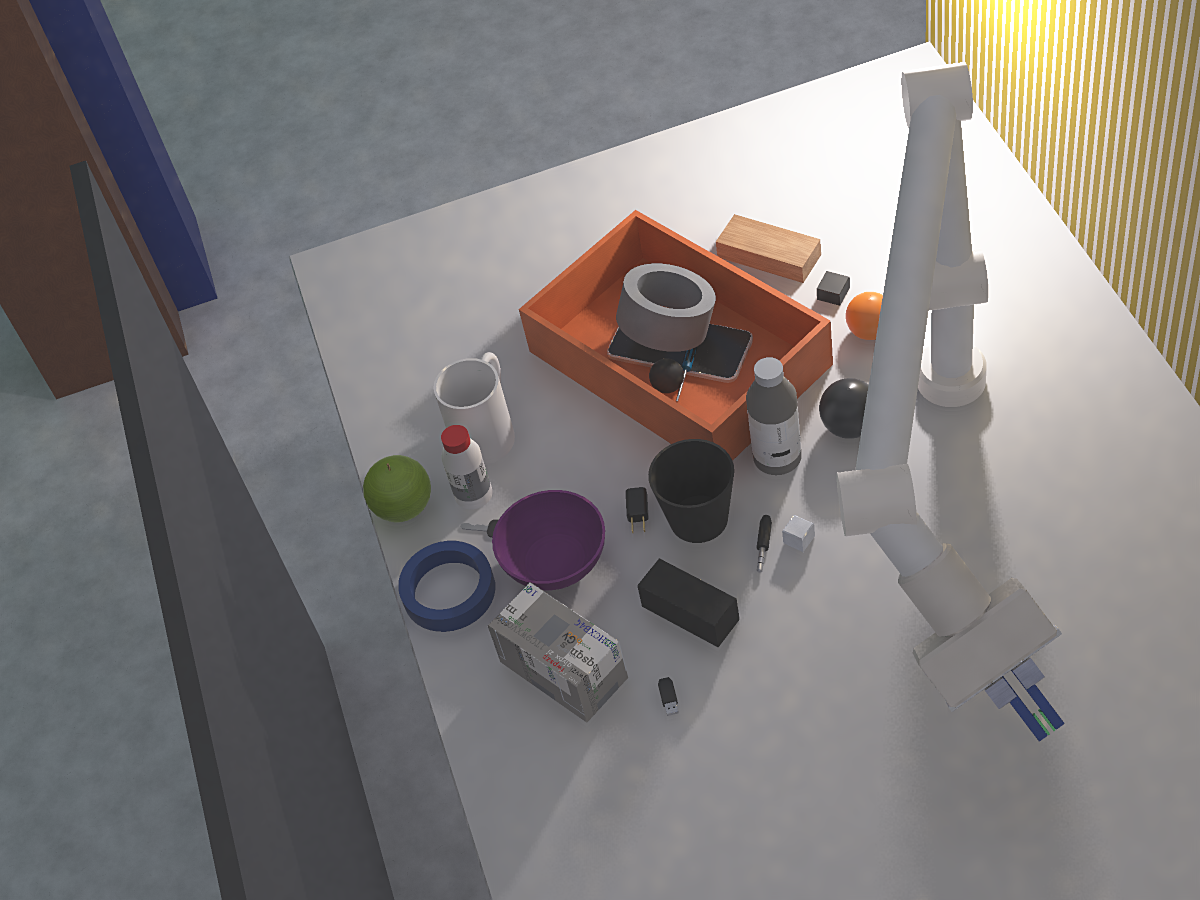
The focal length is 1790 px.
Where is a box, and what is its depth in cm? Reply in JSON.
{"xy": [558, 651], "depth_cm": 178.6}
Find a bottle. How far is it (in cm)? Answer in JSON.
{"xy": [465, 468], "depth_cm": 194.5}
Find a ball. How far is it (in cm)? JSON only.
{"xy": [666, 375], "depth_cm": 201.8}
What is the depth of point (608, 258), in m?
2.15
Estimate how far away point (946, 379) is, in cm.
197.7
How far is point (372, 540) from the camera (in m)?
3.07
